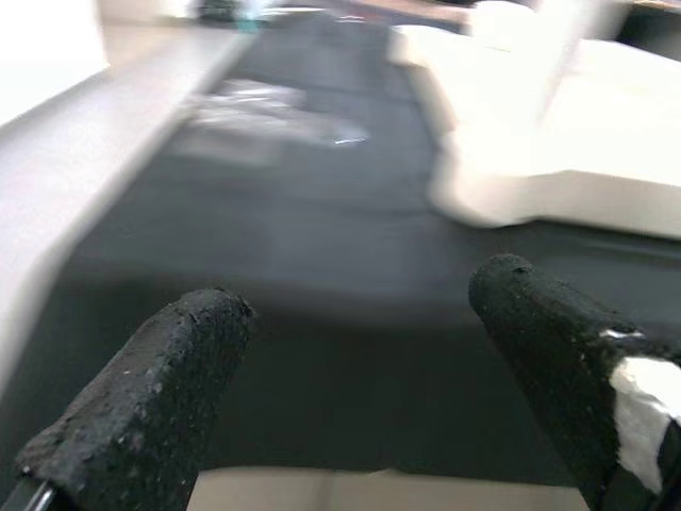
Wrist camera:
How far away from the viewer does the spot at (161, 422) sit?
Options: 0.090 m | 0.062 m
0.062 m
Can you tell how far the spot at (444, 216) is from the camera?
Options: 0.145 m | 0.244 m
0.244 m
Give me the depth of the spot at (665, 437).
Options: 0.053 m | 0.121 m | 0.080 m
0.053 m
For the log: distance between the spot at (444, 216) and the spot at (161, 422)?
Options: 0.206 m | 0.126 m
0.206 m
I need to know which is nearer the camera, the spot at (234, 149) or the spot at (347, 336).
Options: the spot at (234, 149) | the spot at (347, 336)
the spot at (347, 336)
What distance separates the spot at (170, 236) from the camera?
Options: 0.289 m | 0.193 m
0.193 m
How far is the spot at (579, 396) away from the spot at (234, 149)?
Options: 1.162 m | 0.530 m | 0.241 m
0.241 m
